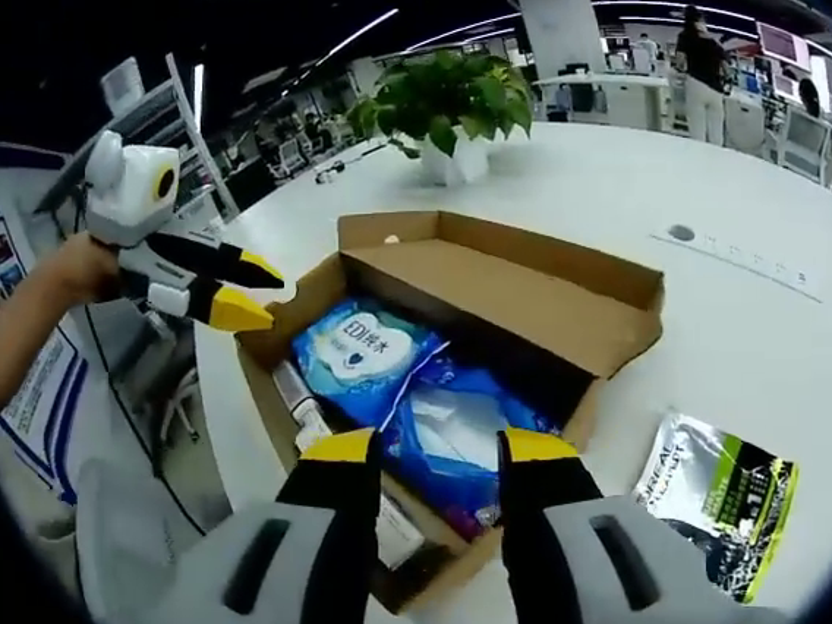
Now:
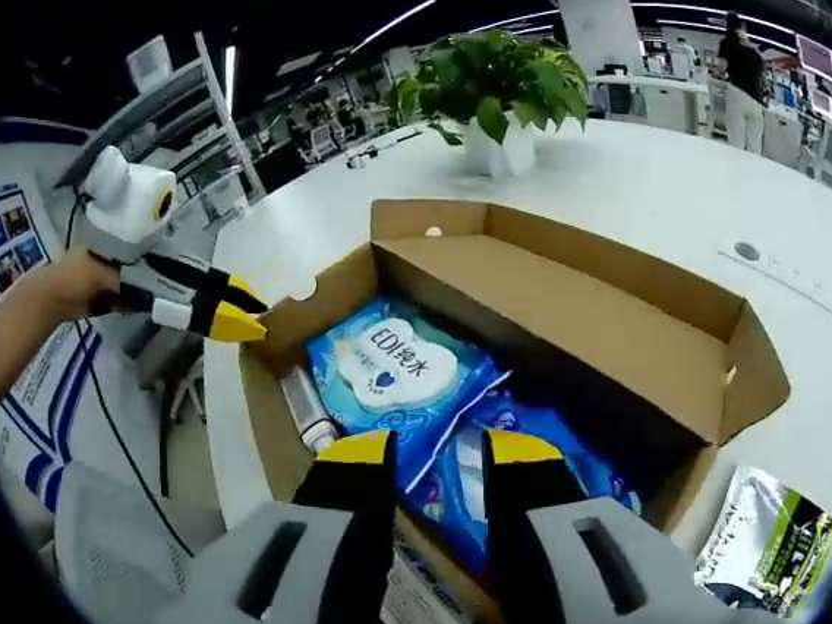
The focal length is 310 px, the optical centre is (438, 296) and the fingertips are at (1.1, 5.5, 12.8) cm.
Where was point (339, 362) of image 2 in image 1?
[319, 351]
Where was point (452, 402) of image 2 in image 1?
[407, 369]
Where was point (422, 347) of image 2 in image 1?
[384, 332]
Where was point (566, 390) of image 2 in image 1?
[494, 353]
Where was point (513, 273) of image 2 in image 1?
[455, 268]
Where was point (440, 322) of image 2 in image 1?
[398, 312]
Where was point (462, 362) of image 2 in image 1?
[415, 340]
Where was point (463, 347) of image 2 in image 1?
[415, 329]
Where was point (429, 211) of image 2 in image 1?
[388, 222]
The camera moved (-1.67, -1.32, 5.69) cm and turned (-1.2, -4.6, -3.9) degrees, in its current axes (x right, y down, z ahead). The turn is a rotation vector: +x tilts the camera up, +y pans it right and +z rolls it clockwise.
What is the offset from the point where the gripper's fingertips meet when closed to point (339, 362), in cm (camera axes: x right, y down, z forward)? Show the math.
Match in image 1: (319, 351)
Lens distortion: small
With the camera's turn undone = (319, 351) rotated by (1.2, 4.6, 3.9) degrees = (344, 336)
Disparity in y = 336 - 362 = -26 px
Pixels from centre = 336 - 296 = 40 px
Depth = (focal length × move down - pixels from centre × move ahead) / disparity = (310 × (-1.32) - 40 × 5.69) / (-26) = (-409.2 - 227.6) / (-26) = -636.8 / (-26) = 24.5 cm
Right of the camera ≈ -8.3 cm
Down from the camera ≈ 5.6 cm
From the fingertips = (right, down, depth) - fingertips = (-8.3, 5.6, 24.5) - (1.1, 5.5, 12.8) = (-9.4, 0.1, 11.7) cm
Between the fingers? no
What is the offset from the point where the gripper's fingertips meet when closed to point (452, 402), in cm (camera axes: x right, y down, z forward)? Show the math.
Match in image 1: (407, 369)
Lens distortion: small
With the camera's turn undone = (407, 369) rotated by (1.2, 4.6, 3.9) degrees = (427, 360)
Disparity in y = 360 - 402 = -42 px
Pixels from centre = 360 - 296 = 64 px
Depth = (focal length × move down - pixels from centre × move ahead) / disparity = (310 × (-1.32) - 64 × 5.69) / (-42) = (-409.2 - 364.16) / (-42) = -773.36 / (-42) = 18.4 cm
Right of the camera ≈ 0.9 cm
Down from the camera ≈ 6.6 cm
From the fingertips = (right, down, depth) - fingertips = (0.9, 6.6, 18.4) - (1.1, 5.5, 12.8) = (-0.2, 1.1, 5.6) cm
Between the fingers? no
